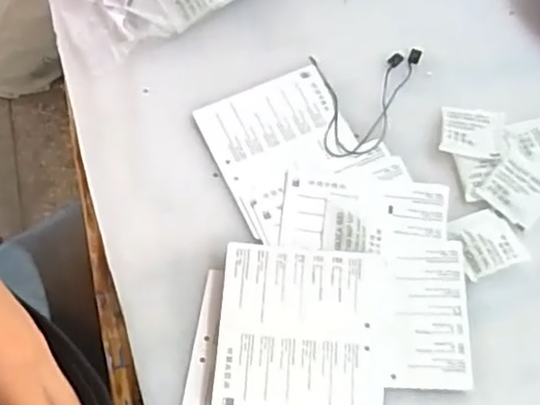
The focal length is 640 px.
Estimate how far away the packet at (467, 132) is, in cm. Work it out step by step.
Edge pixels: (440, 132), (503, 132)
Real size: about 4.1 cm
Size in pixels = 503 - 440 = 63 px
Distance = focal length * real size / size in pixels = 640 * 4.1 / 63 = 41.7 cm
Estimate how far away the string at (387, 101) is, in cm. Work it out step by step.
Edge pixels: (309, 58), (421, 58)
Real size: about 7.5 cm
Size in pixels = 421 - 309 = 112 px
Distance = focal length * real size / size in pixels = 640 * 7.5 / 112 = 42.9 cm
